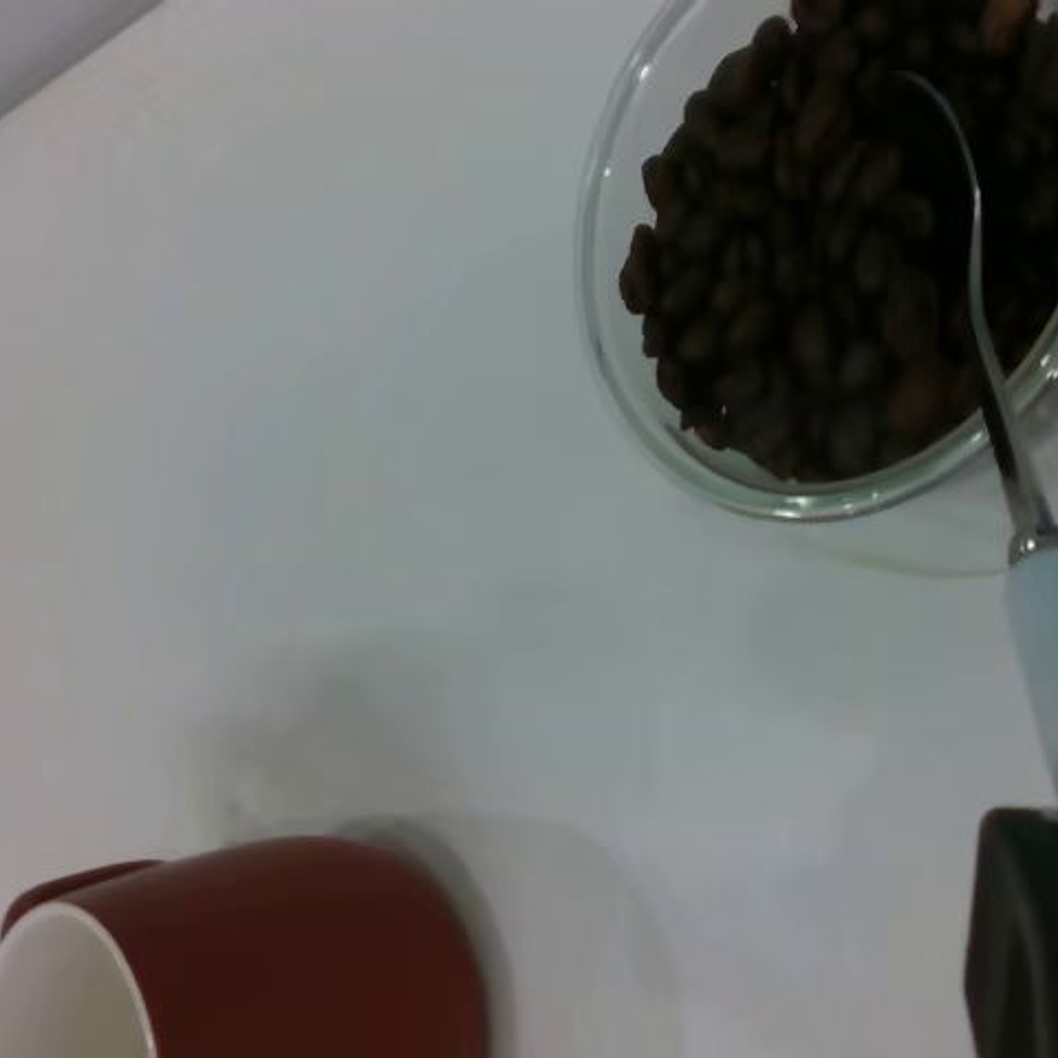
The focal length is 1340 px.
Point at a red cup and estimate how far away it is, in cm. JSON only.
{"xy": [289, 946], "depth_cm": 29.0}
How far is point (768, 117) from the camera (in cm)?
20.3
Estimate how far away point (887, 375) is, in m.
0.186
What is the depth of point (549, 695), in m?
0.318
